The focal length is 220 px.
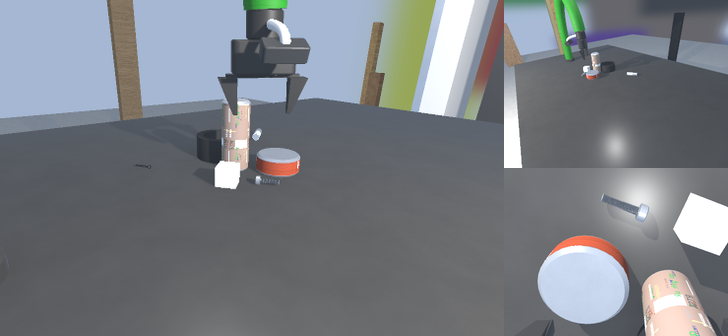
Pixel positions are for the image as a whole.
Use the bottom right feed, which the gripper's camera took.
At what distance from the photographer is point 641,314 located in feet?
0.831

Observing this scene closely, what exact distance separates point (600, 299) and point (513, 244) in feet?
0.342

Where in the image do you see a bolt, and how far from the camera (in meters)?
[632,208], 0.196 meters

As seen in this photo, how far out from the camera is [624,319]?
0.257m

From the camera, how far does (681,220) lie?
0.643ft

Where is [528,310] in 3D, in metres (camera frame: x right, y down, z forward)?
(-0.102, 0.069, 0.258)

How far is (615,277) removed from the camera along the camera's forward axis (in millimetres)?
195

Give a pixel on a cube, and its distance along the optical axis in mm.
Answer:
(706, 224), 173 mm

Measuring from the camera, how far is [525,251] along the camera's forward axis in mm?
228

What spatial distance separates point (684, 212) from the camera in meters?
0.197

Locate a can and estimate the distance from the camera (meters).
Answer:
(584, 280), 0.198 meters

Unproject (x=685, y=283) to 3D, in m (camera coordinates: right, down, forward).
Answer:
(0.064, 0.030, 0.205)

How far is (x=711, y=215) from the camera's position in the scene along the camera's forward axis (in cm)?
17.1

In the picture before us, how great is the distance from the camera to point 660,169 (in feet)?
0.632
